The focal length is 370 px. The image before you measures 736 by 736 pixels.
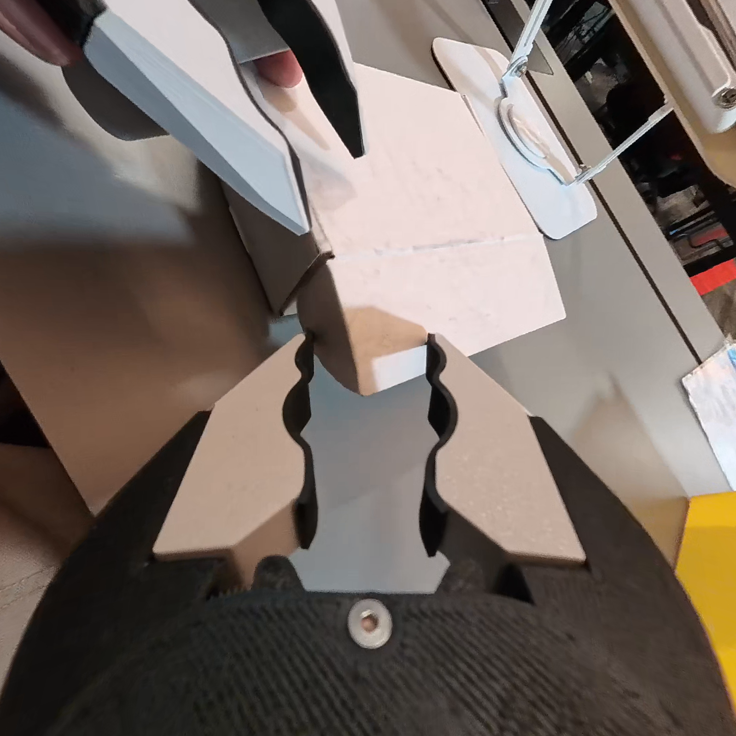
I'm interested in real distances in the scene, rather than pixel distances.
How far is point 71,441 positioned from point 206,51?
0.388 feet

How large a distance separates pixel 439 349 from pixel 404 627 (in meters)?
0.083

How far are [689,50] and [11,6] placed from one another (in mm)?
333

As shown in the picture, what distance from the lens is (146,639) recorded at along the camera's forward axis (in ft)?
0.159

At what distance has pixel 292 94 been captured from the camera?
149mm

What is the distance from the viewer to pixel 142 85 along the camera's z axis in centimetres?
8.3

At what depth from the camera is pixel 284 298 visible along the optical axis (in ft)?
0.522

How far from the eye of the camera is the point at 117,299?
141 millimetres

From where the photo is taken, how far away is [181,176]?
0.563 ft

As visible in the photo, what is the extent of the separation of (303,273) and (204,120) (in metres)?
0.058

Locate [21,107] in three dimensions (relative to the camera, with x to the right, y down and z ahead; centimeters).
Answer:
(-13.3, -10.0, 14.5)

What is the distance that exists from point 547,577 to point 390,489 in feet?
0.401

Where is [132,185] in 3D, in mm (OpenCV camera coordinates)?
(-99, -77, 158)

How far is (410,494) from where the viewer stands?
18.2 cm

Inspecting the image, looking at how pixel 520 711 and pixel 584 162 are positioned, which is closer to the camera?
pixel 520 711

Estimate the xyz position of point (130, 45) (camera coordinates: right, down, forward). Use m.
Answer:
(-0.049, -0.067, 0.077)

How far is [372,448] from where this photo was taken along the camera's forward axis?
0.588ft

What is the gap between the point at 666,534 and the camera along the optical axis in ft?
0.967

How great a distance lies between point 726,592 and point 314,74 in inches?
14.73
